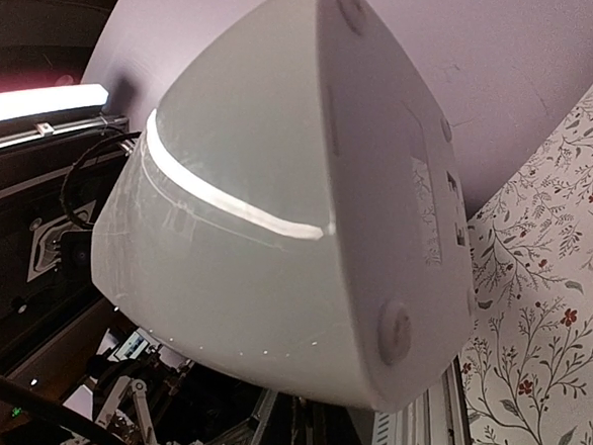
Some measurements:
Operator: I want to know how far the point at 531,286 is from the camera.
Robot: Approximately 32.1 centimeters
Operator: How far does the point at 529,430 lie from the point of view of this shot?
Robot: Approximately 20.0 centimeters
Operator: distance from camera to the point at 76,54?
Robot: Approximately 208.9 centimeters
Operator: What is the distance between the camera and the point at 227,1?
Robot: Approximately 61.7 centimeters
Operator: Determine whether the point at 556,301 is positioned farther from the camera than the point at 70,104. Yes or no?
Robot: No
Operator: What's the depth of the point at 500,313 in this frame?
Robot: Approximately 34.1 centimeters
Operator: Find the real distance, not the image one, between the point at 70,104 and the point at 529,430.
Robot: Approximately 86.6 centimeters
